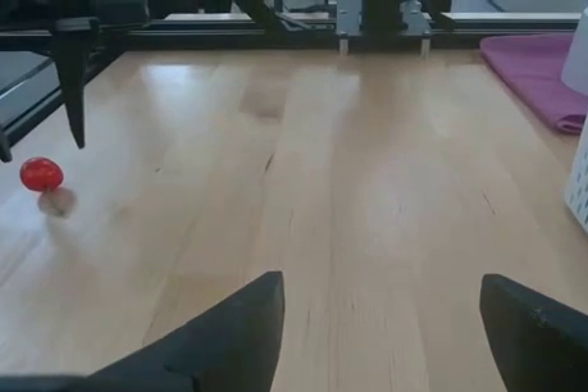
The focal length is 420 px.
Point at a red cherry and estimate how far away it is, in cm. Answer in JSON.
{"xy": [41, 172], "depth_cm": 30.1}
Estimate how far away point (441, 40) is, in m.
0.553
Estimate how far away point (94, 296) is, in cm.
23.9
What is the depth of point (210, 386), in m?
0.060
